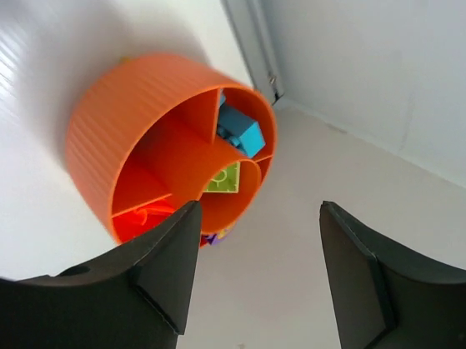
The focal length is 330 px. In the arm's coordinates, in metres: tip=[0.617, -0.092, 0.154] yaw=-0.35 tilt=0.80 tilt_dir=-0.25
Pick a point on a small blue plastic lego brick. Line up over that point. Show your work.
Small blue plastic lego brick: pixel (240, 130)
Where the gripper would land: (109, 88)
Gap right in the image: about 0.065 m
Gap up in the image: about -0.043 m
Image right, in the arm's axes = (cos(yaw), sin(yaw)) = (cos(-0.35), sin(-0.35)) = (0.939, -0.343)
Image up, in the arm's axes = (-sin(yaw), cos(yaw)) = (0.343, 0.939)
Move = gap right * image right + gap up * image up = 0.065 * (0.939, -0.343) + (-0.043) * (0.343, 0.939) = (0.046, -0.063) m
New position = tip + move = (0.617, -0.092) + (0.046, -0.063) = (0.663, -0.155) m
Distance to move = sqrt(0.046^2 + (-0.063)^2) = 0.078 m
Lined up already (within 0.02 m)? 0.078 >= 0.02, so no
